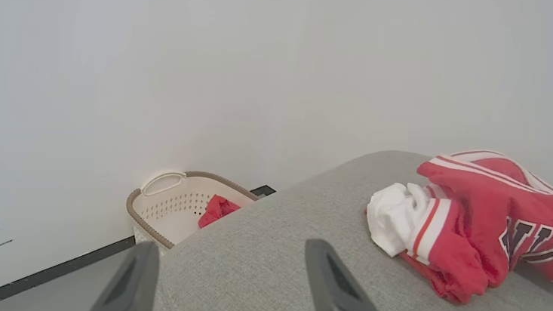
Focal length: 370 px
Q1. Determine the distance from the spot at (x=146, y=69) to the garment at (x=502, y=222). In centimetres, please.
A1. 57.9 centimetres

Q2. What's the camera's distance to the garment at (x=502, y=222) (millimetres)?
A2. 298 millimetres

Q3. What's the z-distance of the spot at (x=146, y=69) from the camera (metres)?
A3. 0.656 metres

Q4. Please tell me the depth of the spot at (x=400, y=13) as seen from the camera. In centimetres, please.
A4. 72.9 centimetres

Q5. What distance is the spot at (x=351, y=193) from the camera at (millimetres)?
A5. 422 millimetres

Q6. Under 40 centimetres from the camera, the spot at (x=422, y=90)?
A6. No

